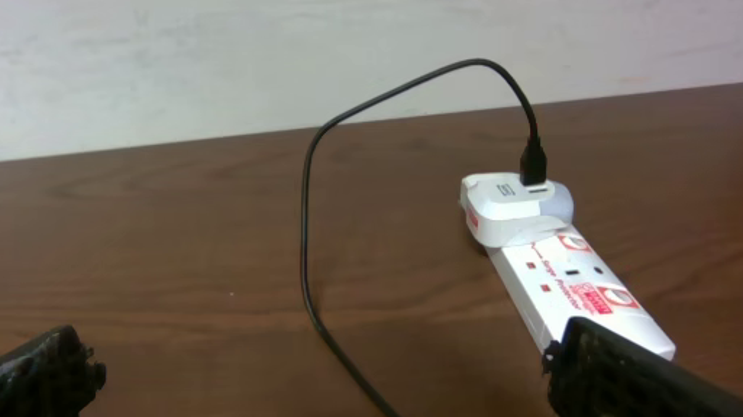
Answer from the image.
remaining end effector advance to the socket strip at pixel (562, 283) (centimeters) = 17.6
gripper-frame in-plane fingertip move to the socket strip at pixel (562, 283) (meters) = 0.158 right; 0.102 down
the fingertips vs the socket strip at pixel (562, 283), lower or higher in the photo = lower
